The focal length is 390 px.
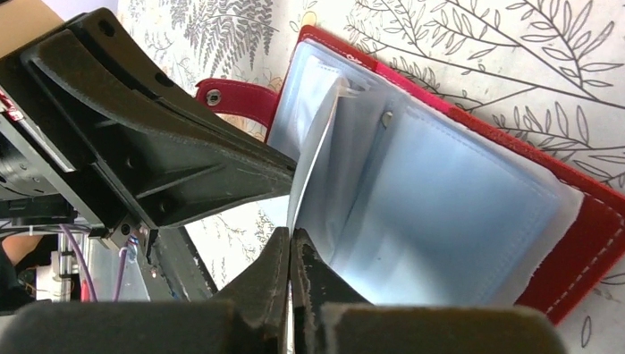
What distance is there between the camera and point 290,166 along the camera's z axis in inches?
6.79

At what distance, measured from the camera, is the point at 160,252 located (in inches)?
15.55

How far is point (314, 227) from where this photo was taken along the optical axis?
0.16m

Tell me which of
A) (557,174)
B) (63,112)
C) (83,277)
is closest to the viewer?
(557,174)

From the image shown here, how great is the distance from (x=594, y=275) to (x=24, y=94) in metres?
0.20

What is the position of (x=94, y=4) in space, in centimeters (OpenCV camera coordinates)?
(-35.3, -27.8, 61.0)

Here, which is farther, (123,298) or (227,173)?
(123,298)

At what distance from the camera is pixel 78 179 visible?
0.18 meters

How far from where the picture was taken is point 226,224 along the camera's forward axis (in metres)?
0.28

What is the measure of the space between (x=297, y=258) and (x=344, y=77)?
0.295 feet

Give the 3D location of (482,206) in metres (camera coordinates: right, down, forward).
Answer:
(0.049, 0.008, 0.113)

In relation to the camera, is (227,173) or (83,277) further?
(83,277)

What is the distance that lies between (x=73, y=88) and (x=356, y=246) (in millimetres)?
129

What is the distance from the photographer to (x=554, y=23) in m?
0.11

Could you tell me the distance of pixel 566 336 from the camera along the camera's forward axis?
107 millimetres

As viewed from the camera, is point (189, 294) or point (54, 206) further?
point (54, 206)

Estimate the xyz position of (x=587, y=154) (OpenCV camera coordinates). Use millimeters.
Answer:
(72, -6, 104)

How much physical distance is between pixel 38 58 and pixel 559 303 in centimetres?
19.4

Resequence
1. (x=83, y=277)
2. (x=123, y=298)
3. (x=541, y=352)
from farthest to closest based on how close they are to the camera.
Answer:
(x=83, y=277)
(x=123, y=298)
(x=541, y=352)

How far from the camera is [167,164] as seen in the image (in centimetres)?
18.1

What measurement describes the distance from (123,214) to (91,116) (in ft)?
0.17

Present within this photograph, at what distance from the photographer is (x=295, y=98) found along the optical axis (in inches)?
7.71

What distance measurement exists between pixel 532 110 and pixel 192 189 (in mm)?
148
